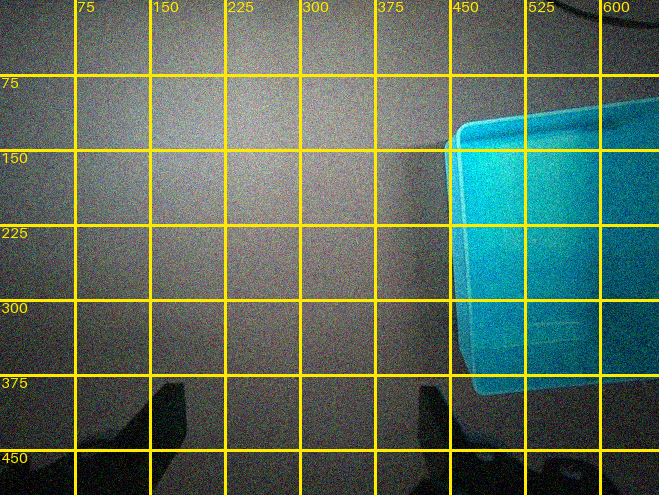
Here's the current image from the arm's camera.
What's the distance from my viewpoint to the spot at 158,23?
That's 51.4 centimetres.
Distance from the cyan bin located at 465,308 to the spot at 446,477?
approx 40.5 centimetres
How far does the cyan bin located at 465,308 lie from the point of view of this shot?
Looks like 47.8 centimetres.
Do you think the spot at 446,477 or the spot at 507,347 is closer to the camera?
I'd say the spot at 446,477.
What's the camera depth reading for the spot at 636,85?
About 50.3 centimetres.
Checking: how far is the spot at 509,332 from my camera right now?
Roughly 56.1 centimetres from the viewpoint.
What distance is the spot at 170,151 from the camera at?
Maybe 53.9 centimetres.
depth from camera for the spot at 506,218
The spot at 506,218 sits about 53.6 centimetres away.
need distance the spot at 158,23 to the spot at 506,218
Roughly 52.6 centimetres in a straight line.
